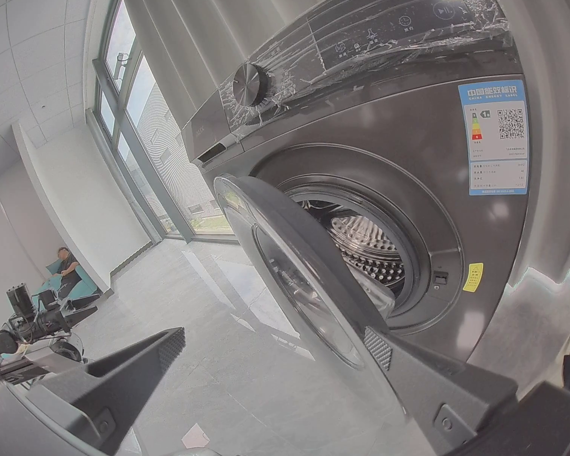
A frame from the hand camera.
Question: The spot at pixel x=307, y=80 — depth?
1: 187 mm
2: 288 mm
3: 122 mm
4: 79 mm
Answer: 1

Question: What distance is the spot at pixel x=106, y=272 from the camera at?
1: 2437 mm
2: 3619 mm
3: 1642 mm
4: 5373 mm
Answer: 1

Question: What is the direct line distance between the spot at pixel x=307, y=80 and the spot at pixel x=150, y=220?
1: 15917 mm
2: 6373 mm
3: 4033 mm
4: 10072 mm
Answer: 3

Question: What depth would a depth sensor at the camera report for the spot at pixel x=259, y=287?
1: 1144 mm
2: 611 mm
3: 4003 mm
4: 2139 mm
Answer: 1

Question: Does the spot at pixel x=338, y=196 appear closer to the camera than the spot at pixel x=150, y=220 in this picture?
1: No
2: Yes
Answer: 2

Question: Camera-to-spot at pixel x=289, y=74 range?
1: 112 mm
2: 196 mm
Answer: 2

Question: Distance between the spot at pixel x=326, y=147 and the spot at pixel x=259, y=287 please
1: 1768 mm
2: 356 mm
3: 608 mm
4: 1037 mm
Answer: 4

